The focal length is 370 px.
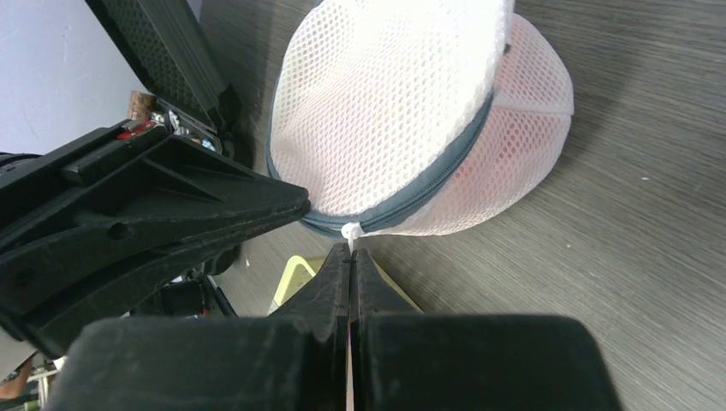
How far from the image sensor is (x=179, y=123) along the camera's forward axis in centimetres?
58.3

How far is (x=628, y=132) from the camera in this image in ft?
0.696

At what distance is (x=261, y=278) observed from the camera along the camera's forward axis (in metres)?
0.530

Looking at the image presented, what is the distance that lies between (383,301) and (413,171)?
75mm

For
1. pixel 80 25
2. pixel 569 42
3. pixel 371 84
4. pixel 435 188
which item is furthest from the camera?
pixel 80 25

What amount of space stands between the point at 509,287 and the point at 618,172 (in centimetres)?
10.4

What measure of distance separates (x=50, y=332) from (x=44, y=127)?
0.684m

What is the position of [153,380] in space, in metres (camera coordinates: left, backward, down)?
(0.017, -0.031, 0.014)

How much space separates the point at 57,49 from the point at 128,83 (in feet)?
0.361

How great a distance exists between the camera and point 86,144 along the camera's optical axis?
166 millimetres

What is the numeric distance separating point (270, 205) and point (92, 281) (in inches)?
3.07

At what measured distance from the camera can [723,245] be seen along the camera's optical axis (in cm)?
18.7

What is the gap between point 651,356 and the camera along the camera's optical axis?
8.30 inches

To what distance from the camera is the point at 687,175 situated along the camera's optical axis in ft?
0.640

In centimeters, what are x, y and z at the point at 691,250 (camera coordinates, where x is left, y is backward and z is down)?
(-17.8, -19.6, 2.2)

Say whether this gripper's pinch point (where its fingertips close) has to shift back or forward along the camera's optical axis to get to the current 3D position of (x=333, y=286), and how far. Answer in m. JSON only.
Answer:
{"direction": "back", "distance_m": 0.051}

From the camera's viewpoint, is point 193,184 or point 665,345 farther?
point 665,345

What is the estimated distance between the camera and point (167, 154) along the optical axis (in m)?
0.189

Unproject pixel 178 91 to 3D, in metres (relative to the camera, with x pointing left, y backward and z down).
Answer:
(0.276, -0.564, -0.182)

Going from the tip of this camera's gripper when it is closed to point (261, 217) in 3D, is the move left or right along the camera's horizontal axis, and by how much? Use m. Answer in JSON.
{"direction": "left", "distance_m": 0.042}

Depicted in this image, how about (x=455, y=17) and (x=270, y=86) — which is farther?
(x=270, y=86)

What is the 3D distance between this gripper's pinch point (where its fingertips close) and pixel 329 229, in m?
0.024

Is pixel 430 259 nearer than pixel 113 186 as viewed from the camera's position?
No

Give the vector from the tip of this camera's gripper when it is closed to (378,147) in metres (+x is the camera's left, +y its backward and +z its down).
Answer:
(-0.012, -0.014, -0.046)

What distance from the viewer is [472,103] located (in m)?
0.139

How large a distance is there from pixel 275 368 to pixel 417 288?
30.9cm

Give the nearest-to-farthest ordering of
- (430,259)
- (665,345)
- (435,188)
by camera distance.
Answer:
(435,188)
(665,345)
(430,259)
